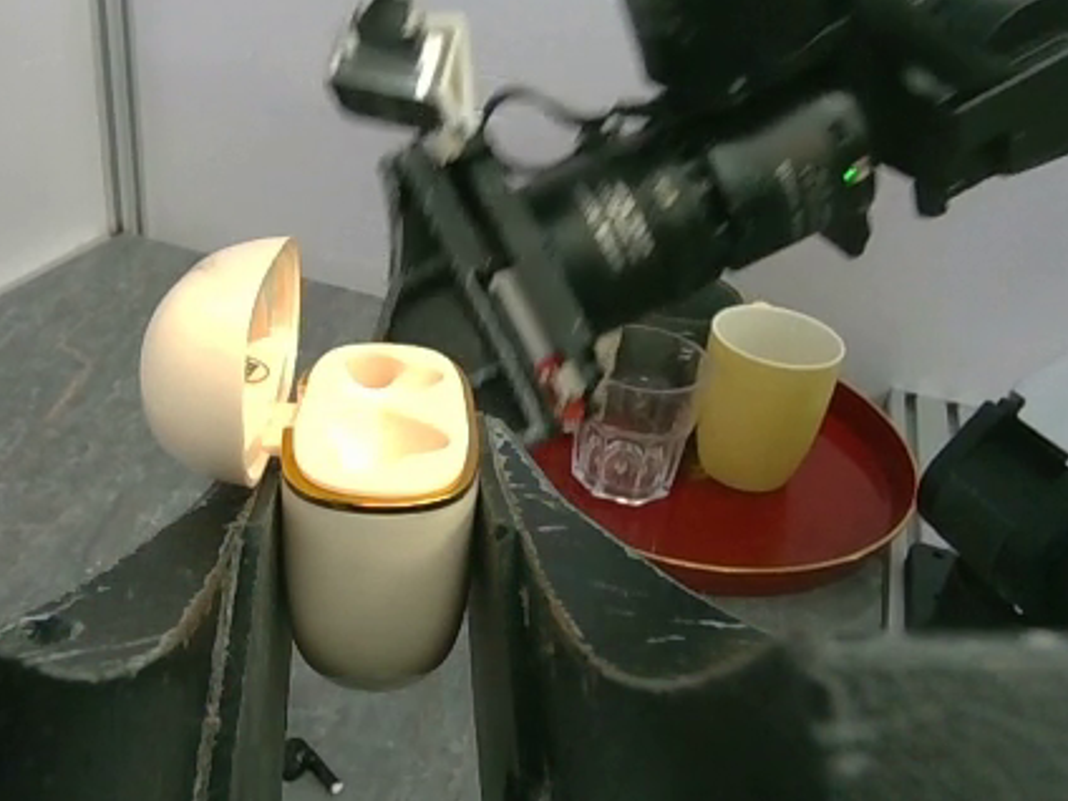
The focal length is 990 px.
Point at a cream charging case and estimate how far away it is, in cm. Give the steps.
Pixel: (374, 442)
Opposite edges: (210, 258), (458, 626)
Size in the image = √((458 - 210)² + (626 - 258)²) = 444 px
Physical size ≈ 5.1 cm
Distance = focal length × physical size / size in the image = 990 × 5.1 / 444 = 11.4 cm
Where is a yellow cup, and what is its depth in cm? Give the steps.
Pixel: (772, 356)
Opposite edges: (734, 488), (787, 312)
Size in the image = √((787 - 734)² + (488 - 312)²) = 184 px
Physical size ≈ 11.9 cm
Distance = focal length × physical size / size in the image = 990 × 11.9 / 184 = 64.0 cm
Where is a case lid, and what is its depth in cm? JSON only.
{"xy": [222, 331], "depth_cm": 10.4}
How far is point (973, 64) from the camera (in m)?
0.281
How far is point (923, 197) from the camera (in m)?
0.305
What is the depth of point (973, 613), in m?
0.472
